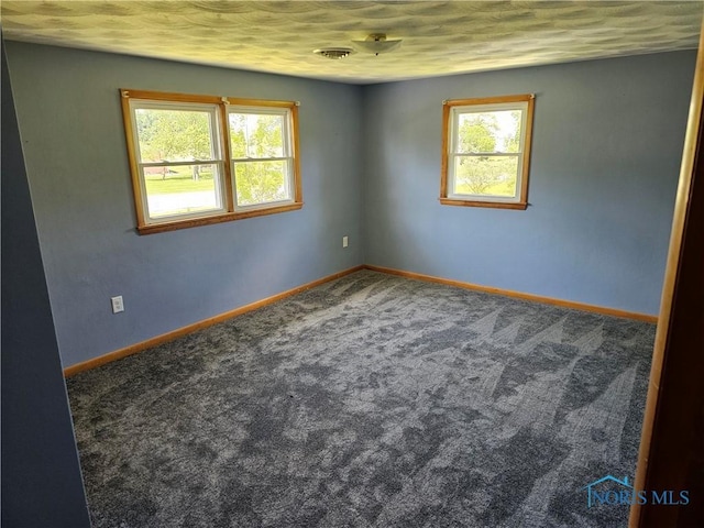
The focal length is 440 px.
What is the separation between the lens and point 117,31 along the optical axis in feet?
8.10

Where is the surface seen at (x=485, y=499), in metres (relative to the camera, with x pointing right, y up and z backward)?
(0.62, -1.09, -2.04)

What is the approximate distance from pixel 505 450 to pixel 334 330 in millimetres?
1908

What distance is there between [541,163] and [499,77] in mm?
940

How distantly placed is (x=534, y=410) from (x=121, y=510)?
2.30m

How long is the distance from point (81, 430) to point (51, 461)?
179 centimetres

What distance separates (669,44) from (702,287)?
11.6ft

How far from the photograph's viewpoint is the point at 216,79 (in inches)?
150

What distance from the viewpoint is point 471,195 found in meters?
4.85

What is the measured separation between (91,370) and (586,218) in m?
4.42

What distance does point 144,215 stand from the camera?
3518 millimetres

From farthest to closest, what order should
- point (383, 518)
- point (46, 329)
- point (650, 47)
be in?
point (650, 47)
point (383, 518)
point (46, 329)

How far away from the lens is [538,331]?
3867 mm

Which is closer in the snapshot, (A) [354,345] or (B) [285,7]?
(B) [285,7]

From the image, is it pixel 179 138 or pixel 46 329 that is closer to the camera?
pixel 46 329

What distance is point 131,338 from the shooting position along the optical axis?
357 cm

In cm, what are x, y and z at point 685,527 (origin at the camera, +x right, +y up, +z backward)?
(54, -42, -71)

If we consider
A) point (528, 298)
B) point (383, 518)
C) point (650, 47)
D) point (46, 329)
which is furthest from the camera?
point (528, 298)

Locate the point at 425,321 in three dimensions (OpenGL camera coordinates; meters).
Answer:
(0.68, -0.54, -4.12)

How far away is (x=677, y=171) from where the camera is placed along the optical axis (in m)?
3.66

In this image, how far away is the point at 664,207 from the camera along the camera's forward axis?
12.4ft

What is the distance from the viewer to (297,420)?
266cm
